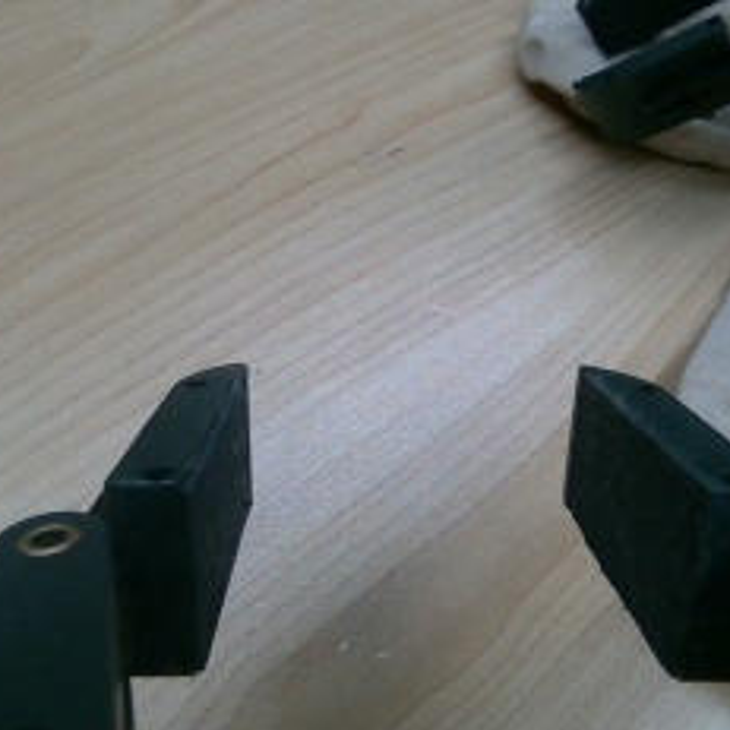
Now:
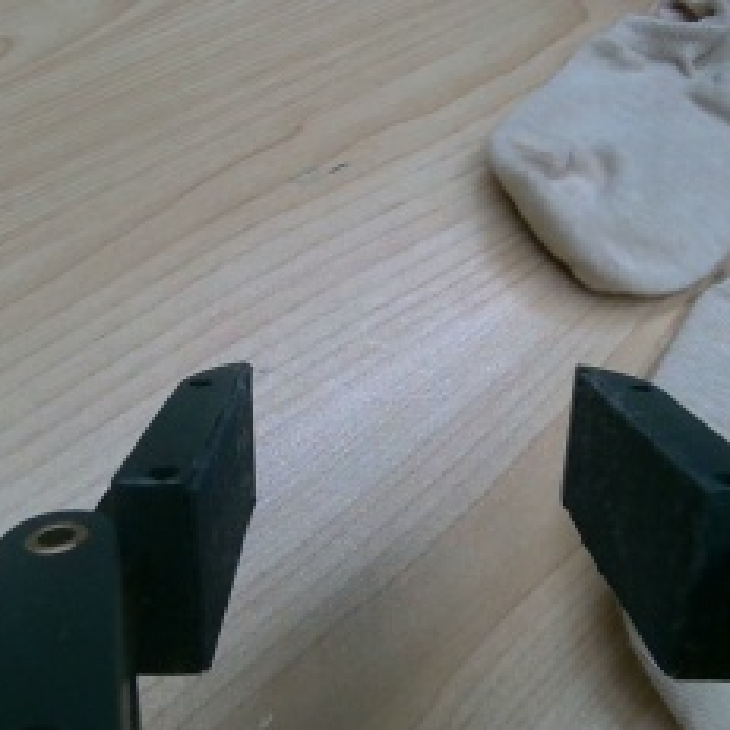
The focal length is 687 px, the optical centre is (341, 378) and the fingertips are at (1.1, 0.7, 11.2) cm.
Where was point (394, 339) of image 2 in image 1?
[454, 305]
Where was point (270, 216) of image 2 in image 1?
[332, 196]
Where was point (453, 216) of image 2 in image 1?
[505, 194]
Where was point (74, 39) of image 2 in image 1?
[144, 40]
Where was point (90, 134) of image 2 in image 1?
[163, 124]
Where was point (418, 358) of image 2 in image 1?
[478, 321]
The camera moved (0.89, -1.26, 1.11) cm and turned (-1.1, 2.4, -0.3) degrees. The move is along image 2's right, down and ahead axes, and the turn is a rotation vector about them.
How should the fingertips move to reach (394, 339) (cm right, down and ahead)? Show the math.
Match in image 1: (454, 305)
Lens distortion: small
Corrected for the turn = (454, 305) rotated by (1.1, -2.4, 0.3) degrees = (425, 293)
Parallax in y = 293 - 339 = -46 px
Pixels from centre = 293 - 378 = -85 px
Depth = (focal length * move down - pixels from centre * move ahead) / parallax = (687 * (-1.26) - (-85) * 1.11) / (-46) = (-865.62 - (-94.35)) / (-46) = -771.27 / (-46) = 16.8 cm
Right of the camera = (x - centre x) * depth / focal length = (394 - 341) * 16.8 / 687 = 1.3 cm
Down from the camera = (y - centre y) * depth / focal length = (339 - 378) * 16.8 / 687 = -1.0 cm
Offset = (right, down, depth) - fingertips = (1.3, -1.0, 16.8) - (1.1, 0.7, 11.2) = (0.2, -1.7, 5.6) cm
Would the fingertips close on that exact spot? no
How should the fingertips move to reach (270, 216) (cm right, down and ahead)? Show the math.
Match in image 1: (332, 196)
Lens distortion: small
Corrected for the turn = (332, 196) rotated by (1.1, -2.4, 0.3) degrees = (304, 181)
Parallax in y = 181 - 216 = -35 px
Pixels from centre = 181 - 378 = -197 px
Depth = (focal length * move down - pixels from centre * move ahead) / parallax = (687 * (-1.26) - (-197) * 1.11) / (-35) = (-865.62 - (-218.67)) / (-35) = -646.95 / (-35) = 18.5 cm
Right of the camera = (x - centre x) * depth / focal length = (270 - 341) * 18.5 / 687 = -1.9 cm
Down from the camera = (y - centre y) * depth / focal length = (216 - 378) * 18.5 / 687 = -4.4 cm
Offset = (right, down, depth) - fingertips = (-1.9, -4.4, 18.5) - (1.1, 0.7, 11.2) = (-3.0, -5.1, 7.3) cm
Would the fingertips close on that exact spot? no
